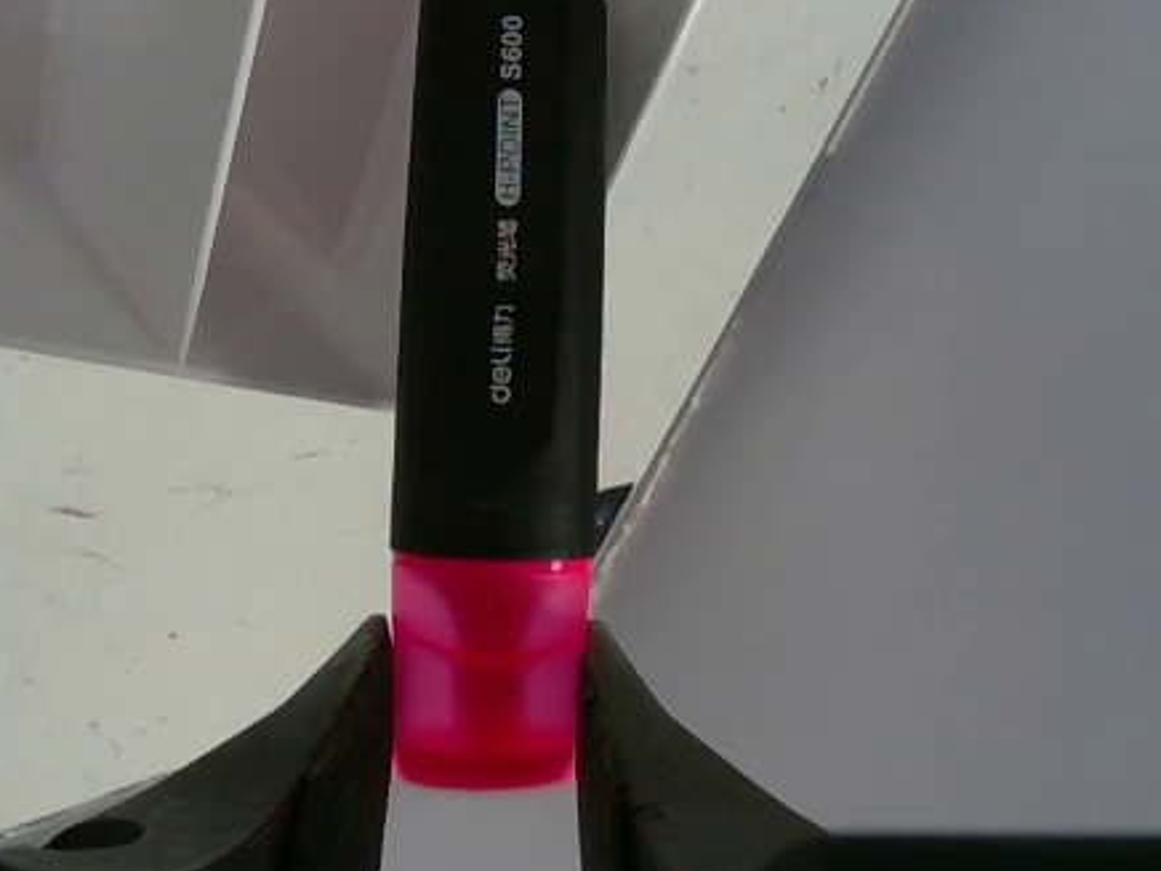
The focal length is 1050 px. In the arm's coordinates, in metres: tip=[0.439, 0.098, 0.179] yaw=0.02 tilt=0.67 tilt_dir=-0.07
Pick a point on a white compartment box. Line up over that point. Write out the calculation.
White compartment box: pixel (78, 110)
Spot straight below the gripper: (38, 109)
Gap right in the picture ≈ -0.006 m, ignoring height (the point only appears right of the landing spot because of the viewpoint)
Gap up in the picture ≈ 0.038 m
Picture right, in the arm's axes = (cos(yaw), sin(yaw)) = (cos(0.02), sin(0.02)) = (1.000, 0.020)
Picture up, in the arm's axes = (-sin(yaw), cos(yaw)) = (-0.020, 1.000)
Move = gap right * picture right + gap up * picture up = -0.006 * (1.000, 0.020) + 0.038 * (-0.020, 1.000) = (-0.007, 0.038) m
Goal = tip + move = (0.439, 0.098) + (-0.007, 0.038) = (0.432, 0.136) m
Distance to move = sqrt((-0.007)^2 + 0.038^2) = 0.039 m
Lined up already (within 0.02 m)? 0.039 >= 0.02, so no
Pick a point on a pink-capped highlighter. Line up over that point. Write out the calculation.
Pink-capped highlighter: pixel (496, 416)
Spot straight below the gripper: (38, 109)
Gap right in the picture ≈ 0.011 m
Gap up in the picture ≈ 0.031 m, ignoring height (the point only appears below the landing spot because of the viewpoint)
Picture right, in the arm's axes = (cos(yaw), sin(yaw)) = (cos(0.02), sin(0.02)) = (1.000, 0.020)
Picture up, in the arm's axes = (-sin(yaw), cos(yaw)) = (-0.020, 1.000)
Move = gap right * picture right + gap up * picture up = 0.011 * (1.000, 0.020) + 0.031 * (-0.020, 1.000) = (0.010, 0.031) m
Goal = tip + move = (0.439, 0.098) + (0.010, 0.031) = (0.449, 0.129) m
Distance to move = sqrt(0.010^2 + 0.031^2) = 0.033 m
Lined up already (within 0.02 m)? 0.033 >= 0.02, so no
